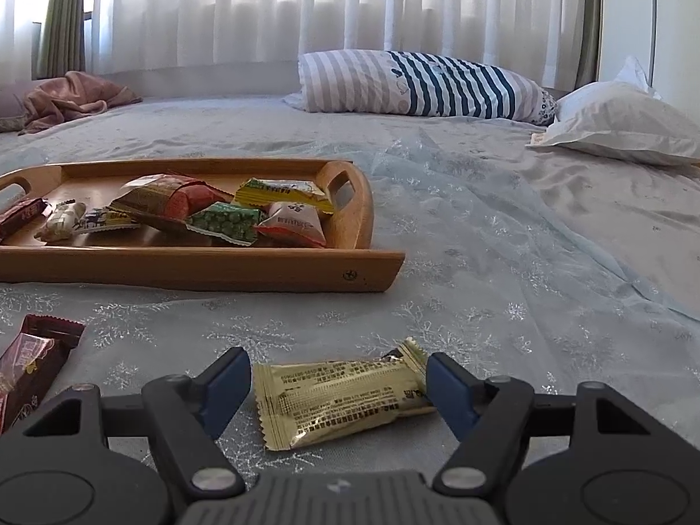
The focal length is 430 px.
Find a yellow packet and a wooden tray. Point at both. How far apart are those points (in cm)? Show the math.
Yellow packet: pixel (260, 192), depth: about 32.3 cm
Wooden tray: pixel (143, 257), depth: about 22.9 cm
Gap in the image plane: about 7.2 cm
Depth gap = 32.3 - 22.9 = 9.4 cm
Total distance = sqrt(gap in the image plane^2 + depth gap^2) = sqrt(7.2^2 + 9.4^2) = 11.8 cm
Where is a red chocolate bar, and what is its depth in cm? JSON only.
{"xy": [19, 380], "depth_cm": 13.3}
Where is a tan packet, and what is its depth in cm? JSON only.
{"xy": [305, 404], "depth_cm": 15.1}
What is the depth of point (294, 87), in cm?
167.0
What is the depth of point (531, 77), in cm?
163.9
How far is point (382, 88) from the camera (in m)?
1.218
